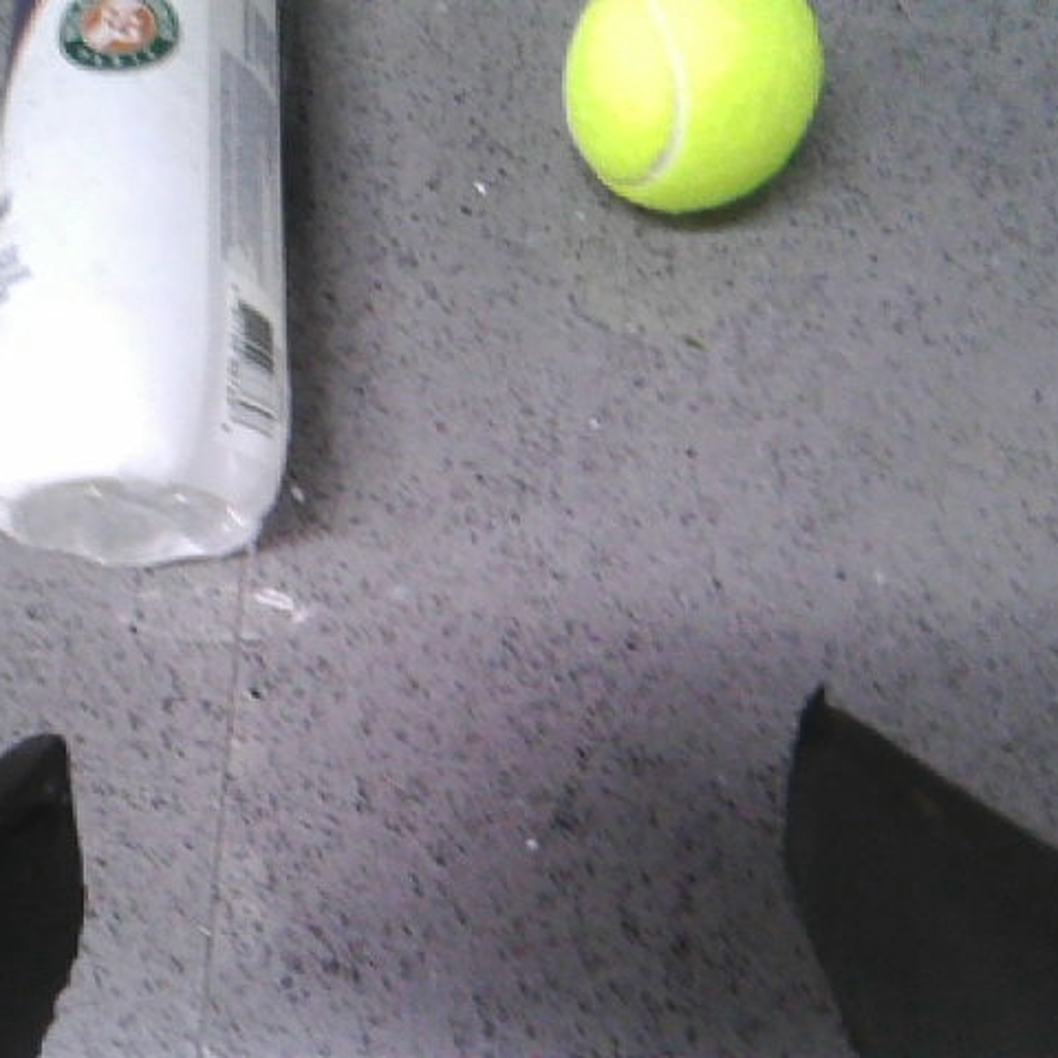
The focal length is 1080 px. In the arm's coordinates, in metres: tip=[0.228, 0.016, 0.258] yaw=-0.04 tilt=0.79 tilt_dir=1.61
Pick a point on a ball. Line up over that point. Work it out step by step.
Ball: pixel (691, 93)
Where the gripper would land: (491, 909)
Gap right in the image: about 0.059 m
Gap up in the image: about 0.183 m
Image right, in the arm's axes = (cos(yaw), sin(yaw)) = (cos(-0.04), sin(-0.04)) = (0.999, -0.040)
Image up, in the arm's axes = (-sin(yaw), cos(yaw)) = (0.040, 0.999)
Move = gap right * image right + gap up * image up = 0.059 * (0.999, -0.040) + 0.183 * (0.040, 0.999) = (0.066, 0.180) m
Goal = tip + move = (0.228, 0.016) + (0.066, 0.180) = (0.294, 0.196) m
Length of the move = sqrt(0.066^2 + 0.180^2) = 0.192 m
Lined up before moving (within 0.02 m)? 0.192 >= 0.02, so no
